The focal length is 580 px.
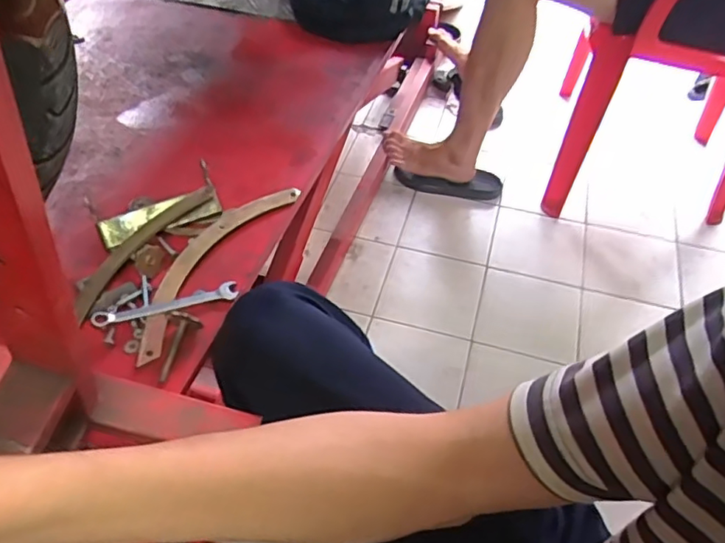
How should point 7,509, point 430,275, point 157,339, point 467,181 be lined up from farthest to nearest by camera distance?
point 467,181
point 430,275
point 157,339
point 7,509

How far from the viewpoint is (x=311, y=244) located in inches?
51.49

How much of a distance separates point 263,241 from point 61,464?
0.414m

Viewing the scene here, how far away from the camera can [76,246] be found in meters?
0.674

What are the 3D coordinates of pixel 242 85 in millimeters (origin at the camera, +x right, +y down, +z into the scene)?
(-172, -267, 833)

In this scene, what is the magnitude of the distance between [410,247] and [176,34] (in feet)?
2.115

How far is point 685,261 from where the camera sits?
4.440 ft

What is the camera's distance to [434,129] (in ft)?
5.602

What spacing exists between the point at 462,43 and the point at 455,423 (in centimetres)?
158.7

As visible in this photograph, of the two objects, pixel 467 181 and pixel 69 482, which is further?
pixel 467 181

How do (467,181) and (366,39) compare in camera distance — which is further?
(467,181)

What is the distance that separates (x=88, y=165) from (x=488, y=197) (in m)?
0.970

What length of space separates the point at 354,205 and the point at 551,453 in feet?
3.562

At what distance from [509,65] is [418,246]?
428mm

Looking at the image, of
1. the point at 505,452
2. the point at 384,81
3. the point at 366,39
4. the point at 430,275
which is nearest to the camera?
the point at 505,452

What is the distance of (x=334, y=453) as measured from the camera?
0.949 feet

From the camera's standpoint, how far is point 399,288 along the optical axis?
124.0 centimetres

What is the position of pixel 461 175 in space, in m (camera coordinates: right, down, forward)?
(0.246, -0.239, 1.442)

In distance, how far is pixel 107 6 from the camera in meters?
1.022

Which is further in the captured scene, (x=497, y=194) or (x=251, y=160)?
(x=497, y=194)

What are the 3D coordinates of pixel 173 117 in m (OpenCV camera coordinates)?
(-0.256, -0.209, 0.789)

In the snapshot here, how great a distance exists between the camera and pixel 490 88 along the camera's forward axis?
49.52 inches

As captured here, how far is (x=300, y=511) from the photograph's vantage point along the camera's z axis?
281mm
